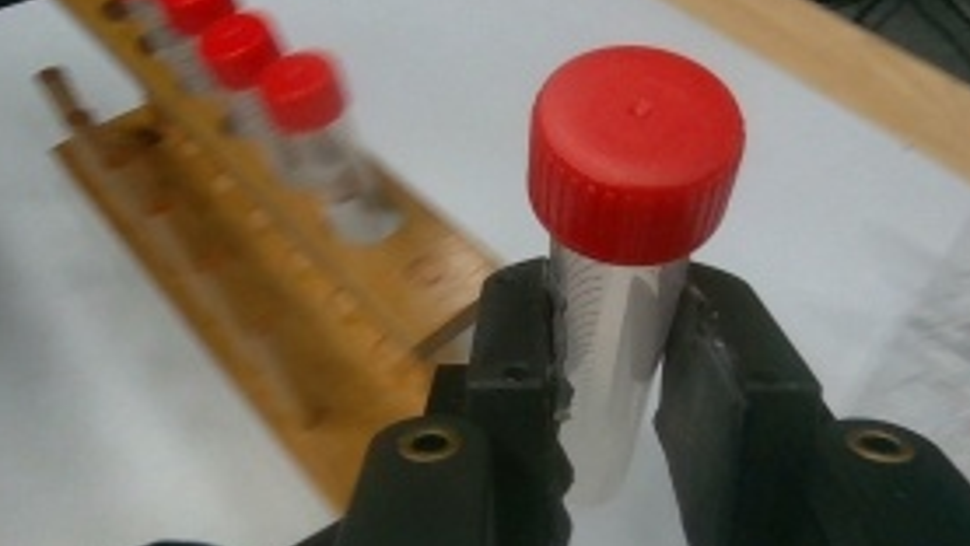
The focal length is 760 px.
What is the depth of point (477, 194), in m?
0.346
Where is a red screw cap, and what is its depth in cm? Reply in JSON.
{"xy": [302, 85], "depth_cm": 18.3}
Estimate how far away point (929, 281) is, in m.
0.315
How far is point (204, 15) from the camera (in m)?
0.210
